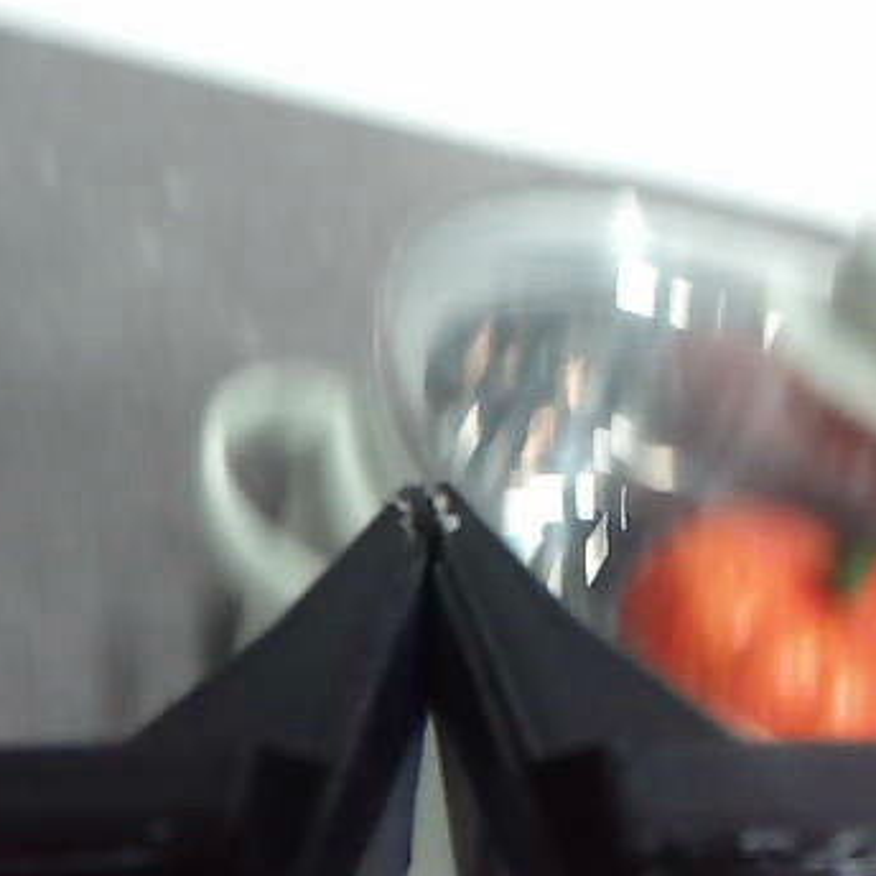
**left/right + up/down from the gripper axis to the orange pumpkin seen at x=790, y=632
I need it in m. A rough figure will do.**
0.09 m right and 0.10 m down

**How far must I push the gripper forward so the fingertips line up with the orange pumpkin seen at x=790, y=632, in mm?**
Approx. 115 mm

